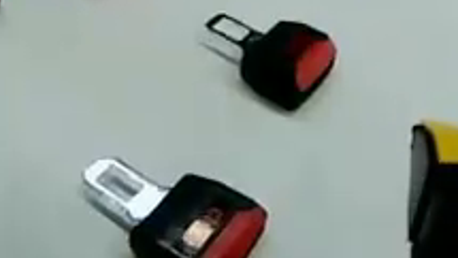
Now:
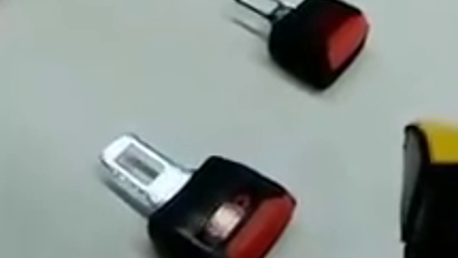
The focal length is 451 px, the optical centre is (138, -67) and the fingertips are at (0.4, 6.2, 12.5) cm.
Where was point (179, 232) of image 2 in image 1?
[159, 243]
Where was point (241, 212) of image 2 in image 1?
[215, 224]
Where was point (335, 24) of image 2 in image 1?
[303, 48]
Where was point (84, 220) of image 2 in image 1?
[68, 236]
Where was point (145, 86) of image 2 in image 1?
[123, 111]
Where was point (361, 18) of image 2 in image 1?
[328, 42]
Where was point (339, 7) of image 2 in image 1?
[307, 32]
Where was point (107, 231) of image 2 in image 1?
[91, 244]
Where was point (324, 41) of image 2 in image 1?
[293, 65]
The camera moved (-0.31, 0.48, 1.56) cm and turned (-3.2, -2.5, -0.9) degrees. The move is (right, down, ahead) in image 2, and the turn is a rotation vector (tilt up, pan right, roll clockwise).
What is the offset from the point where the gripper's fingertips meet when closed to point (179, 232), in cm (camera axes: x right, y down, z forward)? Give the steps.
Same point in image 1: (159, 243)
Lens distortion: too large to triangulate
Estimated depth: about 14.1 cm
Right of the camera: about 1.5 cm
Down from the camera: about 11.2 cm
From the fingertips = (right, down, depth) - fingertips = (1.5, 11.2, 14.1) - (0.4, 6.2, 12.5) = (1.1, 5.0, 1.6) cm
Between the fingers? no
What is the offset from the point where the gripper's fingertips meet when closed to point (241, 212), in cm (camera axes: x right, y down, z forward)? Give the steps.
Same point in image 1: (215, 224)
Lens distortion: too large to triangulate
Estimated depth: about 14.3 cm
Right of the camera: about 3.9 cm
Down from the camera: about 10.5 cm
From the fingertips = (right, down, depth) - fingertips = (3.9, 10.5, 14.3) - (0.4, 6.2, 12.5) = (3.5, 4.3, 1.8) cm
Between the fingers? no
